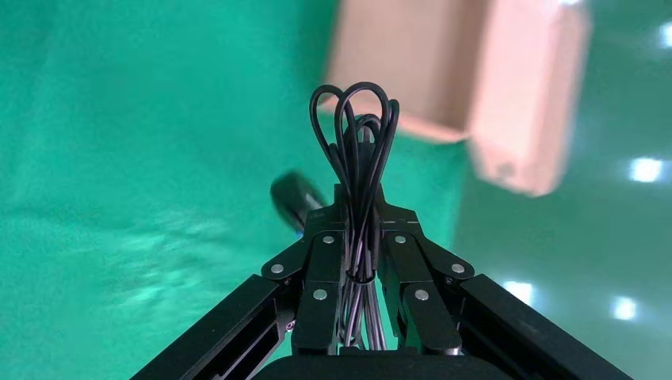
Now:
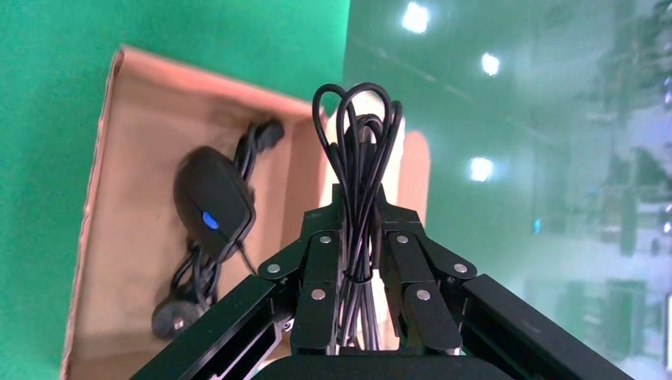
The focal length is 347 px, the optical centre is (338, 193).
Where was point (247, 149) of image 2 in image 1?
out of view
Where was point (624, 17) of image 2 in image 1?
out of view
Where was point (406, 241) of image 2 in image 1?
on the gripper
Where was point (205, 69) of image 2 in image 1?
out of view
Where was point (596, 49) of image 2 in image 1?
out of view
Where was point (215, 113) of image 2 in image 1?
out of view
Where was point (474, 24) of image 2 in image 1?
out of view
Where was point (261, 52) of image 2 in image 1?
out of view
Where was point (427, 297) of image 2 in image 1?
on the gripper
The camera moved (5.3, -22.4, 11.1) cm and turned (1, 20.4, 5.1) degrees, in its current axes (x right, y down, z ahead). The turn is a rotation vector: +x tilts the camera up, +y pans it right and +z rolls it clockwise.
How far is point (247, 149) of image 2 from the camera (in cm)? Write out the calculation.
Match in image 1: out of view, so can't triangulate
Depth by eye ~ 30.0 cm
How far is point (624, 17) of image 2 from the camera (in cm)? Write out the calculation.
Match in image 1: out of view, so can't triangulate
Depth by eye ~ 249.4 cm
